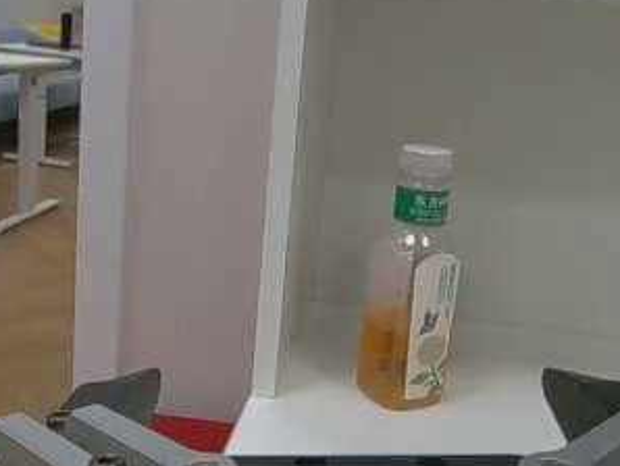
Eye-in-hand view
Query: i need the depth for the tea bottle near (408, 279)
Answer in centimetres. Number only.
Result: 61.6
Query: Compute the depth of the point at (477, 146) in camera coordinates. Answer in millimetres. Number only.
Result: 813
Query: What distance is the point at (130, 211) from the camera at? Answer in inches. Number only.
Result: 35.1
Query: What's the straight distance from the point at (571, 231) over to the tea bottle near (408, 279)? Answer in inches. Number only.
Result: 11.1
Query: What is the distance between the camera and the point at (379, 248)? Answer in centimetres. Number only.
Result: 63.3
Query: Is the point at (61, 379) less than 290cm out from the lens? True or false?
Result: True.
